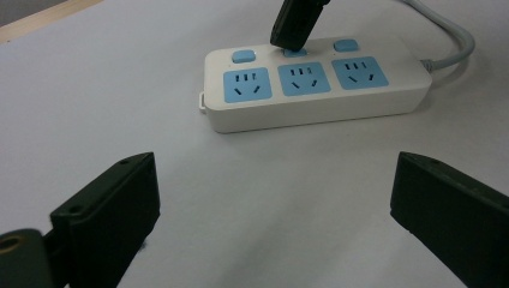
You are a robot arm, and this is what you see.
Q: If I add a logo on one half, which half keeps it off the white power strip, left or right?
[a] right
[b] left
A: [b] left
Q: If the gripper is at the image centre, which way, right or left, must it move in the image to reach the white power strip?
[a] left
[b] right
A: [b] right
